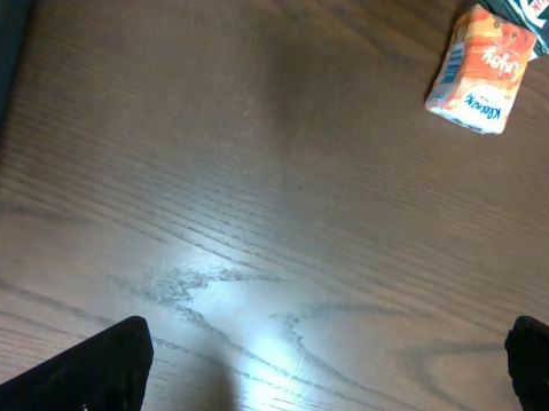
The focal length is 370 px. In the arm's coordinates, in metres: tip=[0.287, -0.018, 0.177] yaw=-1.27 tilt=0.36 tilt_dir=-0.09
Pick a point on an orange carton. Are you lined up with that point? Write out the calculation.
Orange carton: at (472, 96)
Spot straight below the gripper: (288, 222)
Gap right in the image: about 0.123 m
Gap up in the image: about 0.091 m
Image right, in the arm's axes = (cos(yaw), sin(yaw)) = (cos(-1.27), sin(-1.27)) = (0.296, -0.955)
Image up, in the arm's axes = (-sin(yaw), cos(yaw)) = (0.955, 0.296)
Move = gap right * image right + gap up * image up = 0.123 * (0.296, -0.955) + 0.091 * (0.955, 0.296) = (0.123, -0.091) m
New position = tip + move = (0.287, -0.018) + (0.123, -0.091) = (0.410, -0.109) m
Distance to move = sqrt(0.123^2 + (-0.091)^2) = 0.153 m
Lined up (within 0.02 m)? 0.153 >= 0.02, so no
